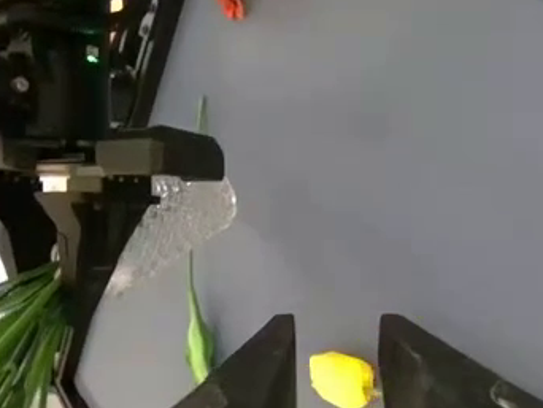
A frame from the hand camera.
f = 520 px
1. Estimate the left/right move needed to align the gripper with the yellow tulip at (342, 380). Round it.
Right 0.02 m
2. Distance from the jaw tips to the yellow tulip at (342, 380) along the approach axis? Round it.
0.18 m
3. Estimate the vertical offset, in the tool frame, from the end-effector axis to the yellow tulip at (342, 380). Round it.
Down 0.13 m
